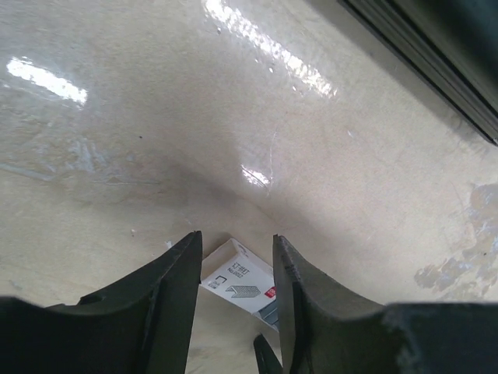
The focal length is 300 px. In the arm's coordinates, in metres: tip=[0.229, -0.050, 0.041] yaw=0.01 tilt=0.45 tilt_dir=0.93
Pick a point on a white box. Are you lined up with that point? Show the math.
White box: at (234, 274)
Going straight down, the gripper lands at: (223, 206)
Offset right in the picture ~ 0.001 m
Offset up in the picture ~ -0.036 m
Picture right, in the arm's axes = (cos(yaw), sin(yaw)) = (cos(0.01), sin(0.01)) = (1.000, 0.010)
Picture up, in the arm's axes = (-sin(yaw), cos(yaw)) = (-0.010, 1.000)
Move = offset right * picture right + offset up * picture up = 0.001 * (1.000, 0.010) + (-0.036) * (-0.010, 1.000) = (0.001, -0.036) m
New position = tip + move = (0.229, -0.050) + (0.001, -0.036) = (0.230, -0.086) m
Length of the move = sqrt(0.001**2 + (-0.036)**2) = 0.036 m
Lined up (within 0.02 m)? 0.036 >= 0.02, so no
